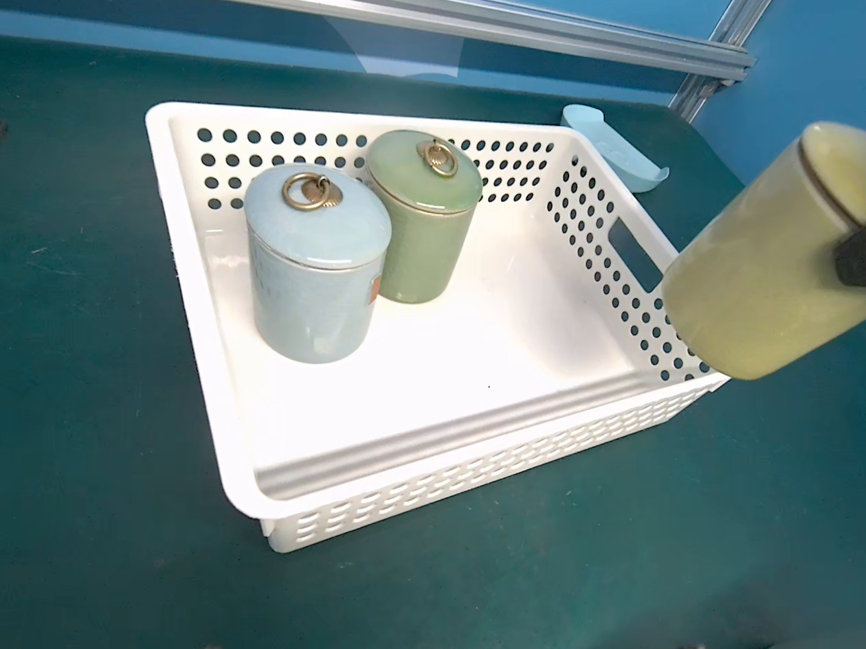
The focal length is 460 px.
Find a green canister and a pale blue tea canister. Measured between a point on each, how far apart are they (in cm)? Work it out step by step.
Green canister: pixel (427, 186), depth ≈ 28.6 cm
Pale blue tea canister: pixel (317, 220), depth ≈ 23.9 cm
Offset in the image plane ≈ 6.5 cm
Depth offset = 28.6 - 23.9 = 4.7 cm
Distance = sqrt(offset in the image plane^2 + depth offset^2) = sqrt(6.5^2 + 4.7^2) = 8.0 cm
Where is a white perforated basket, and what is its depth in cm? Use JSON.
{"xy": [495, 378], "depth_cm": 33.7}
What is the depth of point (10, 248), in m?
0.284
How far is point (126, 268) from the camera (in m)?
0.300
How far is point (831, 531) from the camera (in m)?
0.360
